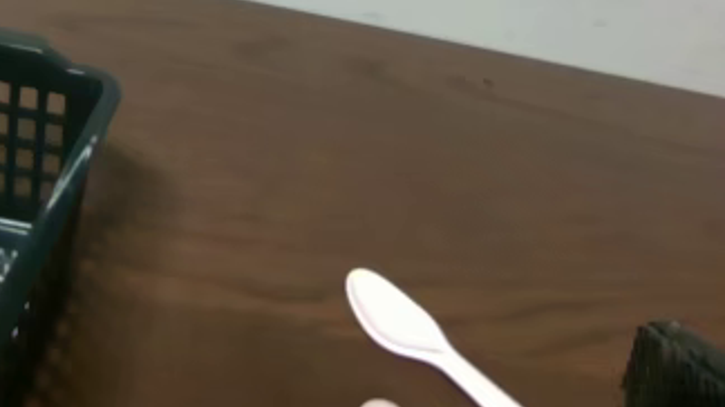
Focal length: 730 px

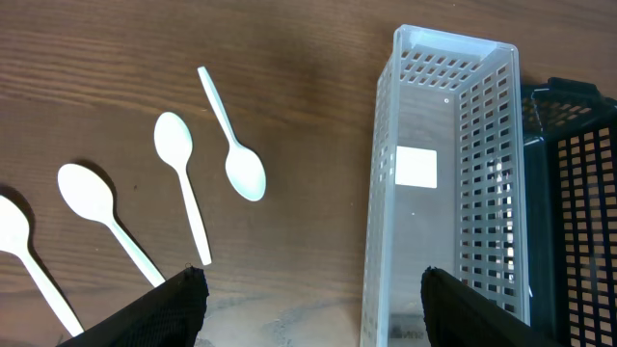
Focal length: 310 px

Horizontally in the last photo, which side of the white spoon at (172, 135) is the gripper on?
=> Right
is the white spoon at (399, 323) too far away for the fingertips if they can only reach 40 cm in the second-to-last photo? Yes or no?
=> No
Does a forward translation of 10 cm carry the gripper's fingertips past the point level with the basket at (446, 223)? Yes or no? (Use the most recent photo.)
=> No
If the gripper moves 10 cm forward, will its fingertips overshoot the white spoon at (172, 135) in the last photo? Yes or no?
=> No
